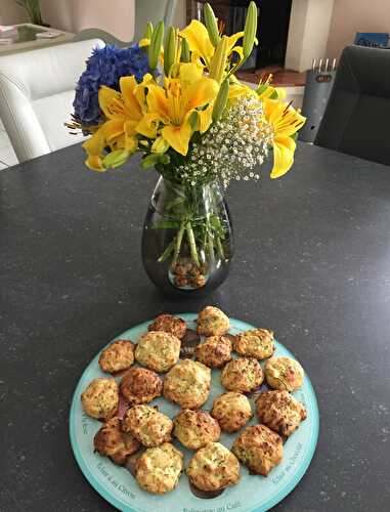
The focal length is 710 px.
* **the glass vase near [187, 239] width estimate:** 6.6 in.
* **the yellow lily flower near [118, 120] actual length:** 6.7 in.
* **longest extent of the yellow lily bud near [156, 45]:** 3.1 in.
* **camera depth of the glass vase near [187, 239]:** 51.2 in.
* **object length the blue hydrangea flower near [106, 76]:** 5.9 in.
